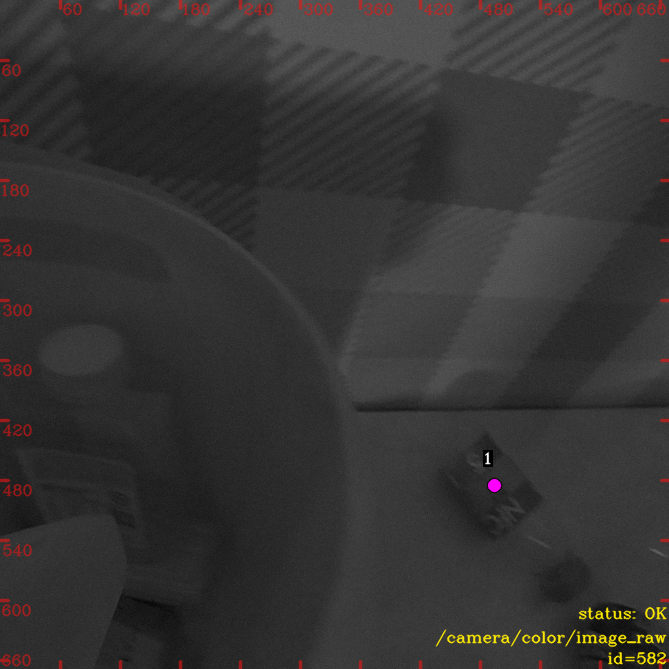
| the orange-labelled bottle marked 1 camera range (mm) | 462 |
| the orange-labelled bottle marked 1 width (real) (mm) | 48 |
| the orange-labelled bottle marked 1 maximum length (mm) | 150 |
